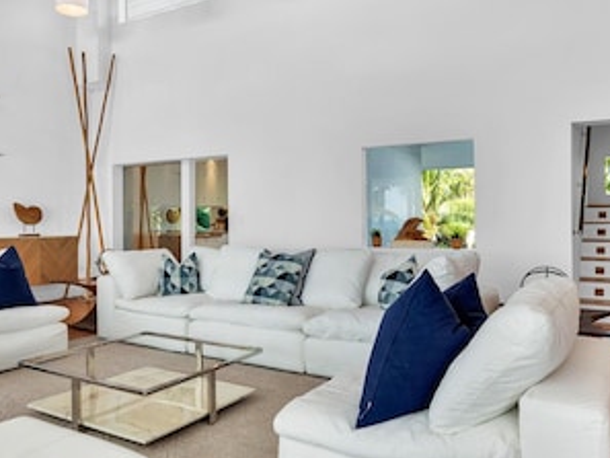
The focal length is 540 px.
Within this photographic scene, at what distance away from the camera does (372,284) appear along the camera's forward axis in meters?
4.32

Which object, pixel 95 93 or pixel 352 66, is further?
pixel 95 93

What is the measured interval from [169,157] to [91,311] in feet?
6.49

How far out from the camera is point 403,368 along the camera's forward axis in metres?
1.86

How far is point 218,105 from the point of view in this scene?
5978mm

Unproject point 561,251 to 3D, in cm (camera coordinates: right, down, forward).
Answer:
(198, 20, 453)

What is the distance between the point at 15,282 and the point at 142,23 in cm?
378

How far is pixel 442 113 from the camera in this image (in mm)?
4968

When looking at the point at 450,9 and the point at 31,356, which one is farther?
the point at 450,9

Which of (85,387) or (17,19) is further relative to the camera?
(17,19)

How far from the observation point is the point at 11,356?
371cm

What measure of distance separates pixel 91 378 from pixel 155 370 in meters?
0.76

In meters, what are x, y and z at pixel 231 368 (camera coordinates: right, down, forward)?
(-0.58, 1.07, 4.01)

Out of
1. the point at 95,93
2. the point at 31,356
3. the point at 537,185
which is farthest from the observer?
the point at 95,93

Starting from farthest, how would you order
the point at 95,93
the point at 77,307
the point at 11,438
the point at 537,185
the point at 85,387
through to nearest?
the point at 95,93
the point at 77,307
the point at 537,185
the point at 85,387
the point at 11,438

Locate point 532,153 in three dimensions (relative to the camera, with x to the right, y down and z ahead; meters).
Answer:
(1.78, -0.58, 4.65)

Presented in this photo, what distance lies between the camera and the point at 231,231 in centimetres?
594

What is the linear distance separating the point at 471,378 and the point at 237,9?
5.20 metres

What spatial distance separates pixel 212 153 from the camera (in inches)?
238

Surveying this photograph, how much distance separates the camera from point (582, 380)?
175 centimetres

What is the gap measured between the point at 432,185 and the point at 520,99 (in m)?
1.05

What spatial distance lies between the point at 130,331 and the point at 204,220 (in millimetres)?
1996

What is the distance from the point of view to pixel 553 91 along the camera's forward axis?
4.62m
